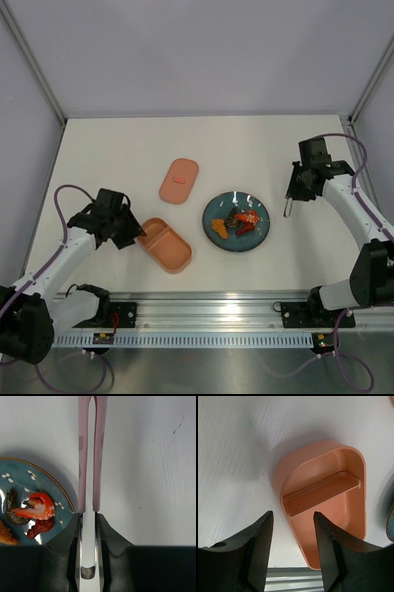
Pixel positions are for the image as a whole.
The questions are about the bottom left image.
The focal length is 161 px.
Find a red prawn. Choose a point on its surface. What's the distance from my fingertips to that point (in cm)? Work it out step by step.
Where the fingertips would meet: pixel (89, 516), depth ~ 14.9 cm
Red prawn: pixel (39, 508), depth ~ 26.1 cm
Ahead = object depth - fingertip depth = 26.1 - 14.9 = 11.2 cm
Right of the fingertips ~ -8.4 cm
Down from the fingertips ~ 0.1 cm
Straight-line distance = sqrt(ahead**2 + right**2 + down**2) = sqrt(11.2**2 + (-8.4)**2 + 0.1**2) = 14.0 cm
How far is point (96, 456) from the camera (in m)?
0.13
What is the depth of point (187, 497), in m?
0.24
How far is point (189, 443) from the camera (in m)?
0.22
